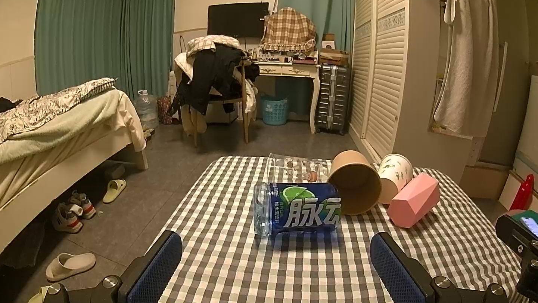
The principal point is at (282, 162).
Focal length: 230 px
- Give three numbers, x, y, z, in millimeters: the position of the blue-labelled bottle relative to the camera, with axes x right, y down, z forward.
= 11, 48, 275
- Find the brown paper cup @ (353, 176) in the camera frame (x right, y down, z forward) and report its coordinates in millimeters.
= 131, 14, 372
